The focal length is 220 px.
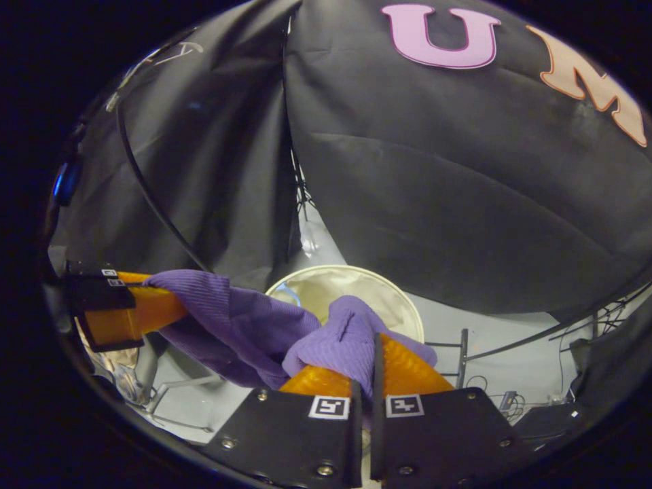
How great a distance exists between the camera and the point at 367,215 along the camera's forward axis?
2.081 feet

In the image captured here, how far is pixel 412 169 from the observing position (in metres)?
0.470

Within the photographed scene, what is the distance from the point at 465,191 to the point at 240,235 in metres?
0.721

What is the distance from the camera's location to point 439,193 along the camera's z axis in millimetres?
463

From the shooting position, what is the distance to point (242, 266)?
0.807 meters

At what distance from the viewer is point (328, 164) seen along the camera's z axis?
577 millimetres

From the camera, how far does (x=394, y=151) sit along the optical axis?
469 mm

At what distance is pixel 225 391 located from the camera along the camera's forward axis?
0.687 m

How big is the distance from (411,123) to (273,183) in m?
0.429

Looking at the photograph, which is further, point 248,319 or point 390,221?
point 390,221

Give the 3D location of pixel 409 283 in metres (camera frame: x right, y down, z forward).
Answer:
(0.294, 0.158, 0.712)

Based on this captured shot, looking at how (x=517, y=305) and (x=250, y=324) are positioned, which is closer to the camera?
(x=250, y=324)

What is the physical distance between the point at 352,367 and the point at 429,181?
50.4 centimetres

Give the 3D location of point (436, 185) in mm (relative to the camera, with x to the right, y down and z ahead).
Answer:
(260, -165, 456)

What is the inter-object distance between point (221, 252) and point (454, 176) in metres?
0.805

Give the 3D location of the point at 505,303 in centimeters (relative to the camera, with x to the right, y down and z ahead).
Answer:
(59.4, 22.8, 51.7)

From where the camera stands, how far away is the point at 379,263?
730 millimetres

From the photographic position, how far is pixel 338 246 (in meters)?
0.794

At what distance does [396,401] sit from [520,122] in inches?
21.10

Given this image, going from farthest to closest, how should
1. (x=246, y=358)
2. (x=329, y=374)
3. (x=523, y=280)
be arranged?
(x=523, y=280) → (x=246, y=358) → (x=329, y=374)

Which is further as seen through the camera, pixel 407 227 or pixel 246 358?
pixel 407 227

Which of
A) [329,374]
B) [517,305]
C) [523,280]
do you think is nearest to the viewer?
[329,374]

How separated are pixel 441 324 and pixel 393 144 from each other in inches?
27.06
